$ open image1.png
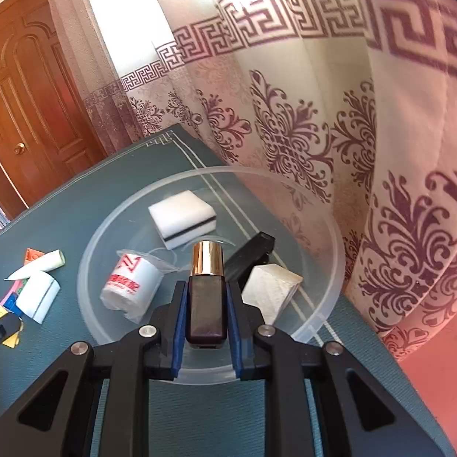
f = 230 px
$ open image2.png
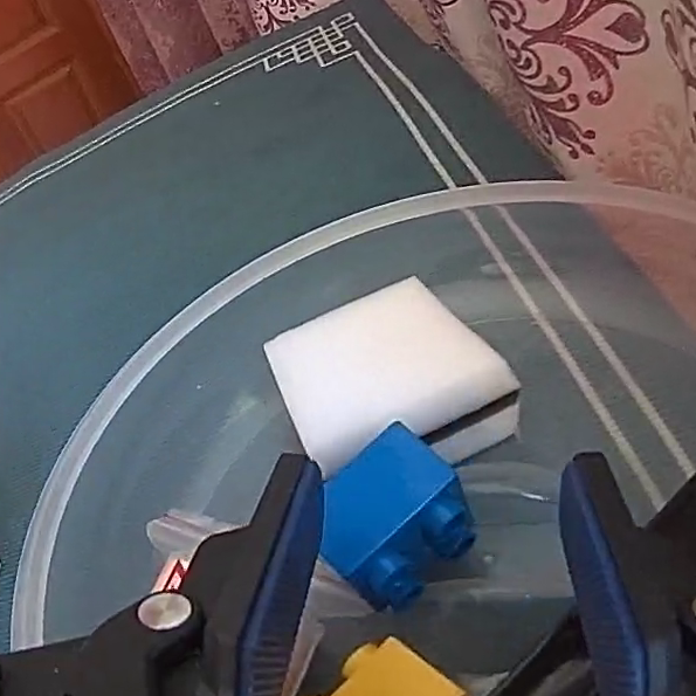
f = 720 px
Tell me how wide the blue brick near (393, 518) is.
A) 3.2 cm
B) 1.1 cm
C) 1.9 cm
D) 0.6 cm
A
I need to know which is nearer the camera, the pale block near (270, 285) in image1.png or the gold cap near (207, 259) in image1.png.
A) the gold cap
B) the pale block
A
